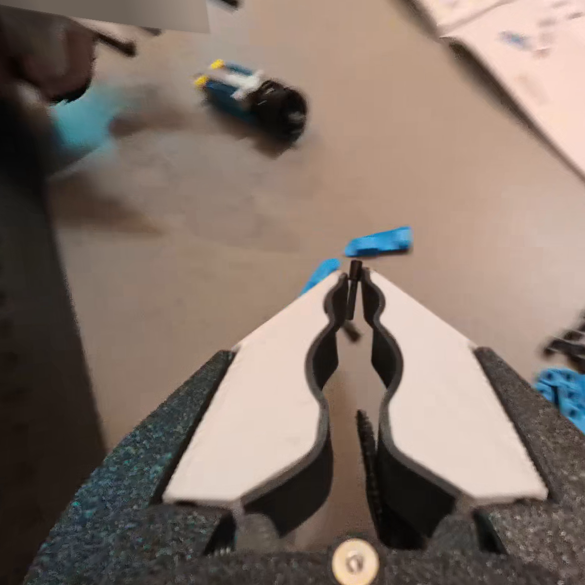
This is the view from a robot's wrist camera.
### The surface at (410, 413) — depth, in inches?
Estimated at 2.9 in.

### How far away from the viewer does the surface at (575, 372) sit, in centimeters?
The surface at (575, 372) sits about 15.7 cm away.

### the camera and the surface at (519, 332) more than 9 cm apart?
yes

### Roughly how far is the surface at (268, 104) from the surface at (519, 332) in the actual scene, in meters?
Just about 0.194 m.

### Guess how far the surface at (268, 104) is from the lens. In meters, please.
About 0.247 m.

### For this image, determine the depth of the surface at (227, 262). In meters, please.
0.250 m or so.

